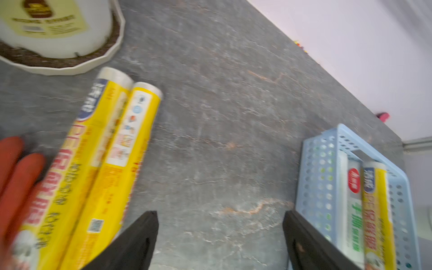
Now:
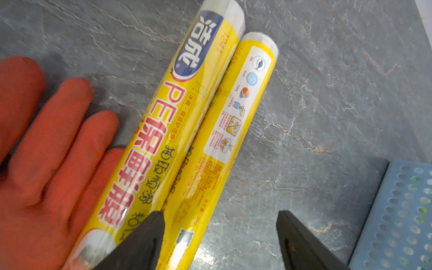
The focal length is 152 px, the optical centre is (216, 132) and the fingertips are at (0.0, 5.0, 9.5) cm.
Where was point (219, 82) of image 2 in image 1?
[116, 116]
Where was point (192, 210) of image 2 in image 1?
[99, 204]
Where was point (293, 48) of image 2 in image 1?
[187, 83]
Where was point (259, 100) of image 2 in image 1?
[151, 121]
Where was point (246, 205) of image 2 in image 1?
[170, 202]
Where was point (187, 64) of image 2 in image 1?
[83, 111]
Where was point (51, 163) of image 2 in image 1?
out of view
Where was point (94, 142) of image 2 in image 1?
[23, 175]
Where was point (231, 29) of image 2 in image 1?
[115, 85]
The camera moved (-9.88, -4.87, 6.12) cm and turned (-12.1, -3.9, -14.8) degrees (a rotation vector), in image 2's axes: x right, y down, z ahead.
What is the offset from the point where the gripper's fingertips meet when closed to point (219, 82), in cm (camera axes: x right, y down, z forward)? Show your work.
Same point in image 1: (116, 116)
Lens distortion: small
Corrected for the turn = (116, 116) rotated by (12.1, 3.9, 14.8) degrees = (136, 59)
Shift in x = 136 - 219 = -83 px
Pixels from centre = 136 - 216 = -80 px
Depth = (focal length * move right - pixels from centre * move ahead) / shift = (152 * (-9.88) - (-80) * 6.12) / (-83) = (-1501.76 - (-489.6)) / (-83) = -1012.16 / (-83) = 12.2 cm
Right of the camera: about 0.2 cm
Down from the camera: about -3.8 cm
From the fingertips = (right, down, depth) - fingertips = (0.2, -3.8, 12.2) - (0.0, 5.0, 9.5) = (0.2, -8.8, 2.7) cm
Between the fingers? no
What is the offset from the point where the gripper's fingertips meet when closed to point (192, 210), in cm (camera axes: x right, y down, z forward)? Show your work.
Same point in image 1: (99, 204)
Lens distortion: small
Corrected for the turn = (99, 204) rotated by (12.1, 3.9, 14.8) degrees = (111, 139)
Shift in x = 111 - 192 = -81 px
Pixels from centre = 111 - 216 = -105 px
Depth = (focal length * move right - pixels from centre * move ahead) / shift = (152 * (-9.88) - (-105) * 6.12) / (-81) = (-1501.76 - (-642.6)) / (-81) = -859.16 / (-81) = 10.6 cm
Right of the camera: about -1.7 cm
Down from the camera: about 5.1 cm
From the fingertips = (right, down, depth) - fingertips = (-1.7, 5.1, 10.6) - (0.0, 5.0, 9.5) = (-1.7, 0.1, 1.1) cm
Between the fingers? maybe
